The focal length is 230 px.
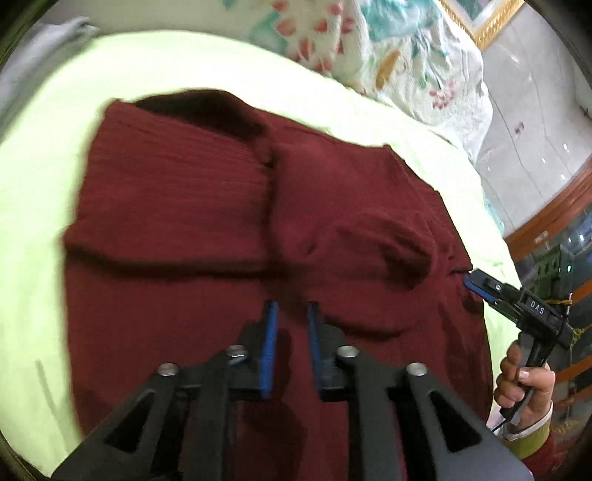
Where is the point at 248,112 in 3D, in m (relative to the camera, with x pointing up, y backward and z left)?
(0.129, -0.184, 0.042)

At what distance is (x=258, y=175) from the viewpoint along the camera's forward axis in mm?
181

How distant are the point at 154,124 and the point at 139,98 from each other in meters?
0.062

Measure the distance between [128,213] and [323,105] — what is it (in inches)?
13.33

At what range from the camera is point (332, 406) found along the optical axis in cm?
12.2

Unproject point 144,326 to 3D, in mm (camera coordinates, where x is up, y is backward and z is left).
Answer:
(-40, -97, 77)

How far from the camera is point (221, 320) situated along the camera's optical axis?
0.396ft

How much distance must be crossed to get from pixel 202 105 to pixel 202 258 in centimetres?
15.3

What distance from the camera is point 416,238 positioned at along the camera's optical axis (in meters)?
0.182

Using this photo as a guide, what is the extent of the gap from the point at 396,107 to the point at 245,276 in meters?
0.604

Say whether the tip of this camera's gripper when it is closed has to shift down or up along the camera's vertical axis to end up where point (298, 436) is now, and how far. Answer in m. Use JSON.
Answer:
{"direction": "down", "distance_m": 0.076}

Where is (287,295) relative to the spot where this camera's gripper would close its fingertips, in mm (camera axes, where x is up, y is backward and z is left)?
(5, -19, 3)

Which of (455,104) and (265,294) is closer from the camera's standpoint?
(265,294)

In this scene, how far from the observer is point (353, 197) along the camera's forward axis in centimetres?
19.1

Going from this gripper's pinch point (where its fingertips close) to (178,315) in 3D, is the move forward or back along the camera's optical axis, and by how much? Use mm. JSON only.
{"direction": "back", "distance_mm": 21}

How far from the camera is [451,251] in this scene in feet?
0.872

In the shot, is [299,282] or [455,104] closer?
[299,282]

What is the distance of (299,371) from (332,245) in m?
0.089

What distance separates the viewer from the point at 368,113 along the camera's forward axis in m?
0.379

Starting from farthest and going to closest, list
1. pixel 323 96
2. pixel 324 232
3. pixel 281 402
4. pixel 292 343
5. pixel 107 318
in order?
pixel 323 96 > pixel 324 232 > pixel 292 343 > pixel 281 402 > pixel 107 318

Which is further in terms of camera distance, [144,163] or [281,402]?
[144,163]

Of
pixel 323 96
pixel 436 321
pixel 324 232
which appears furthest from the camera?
pixel 323 96

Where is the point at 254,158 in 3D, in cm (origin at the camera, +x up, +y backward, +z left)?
(8.2, -19.1, 3.4)

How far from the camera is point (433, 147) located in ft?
1.622

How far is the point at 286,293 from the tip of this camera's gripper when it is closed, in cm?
2.1

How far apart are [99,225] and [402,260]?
22.8cm

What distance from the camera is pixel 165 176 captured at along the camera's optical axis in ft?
0.469
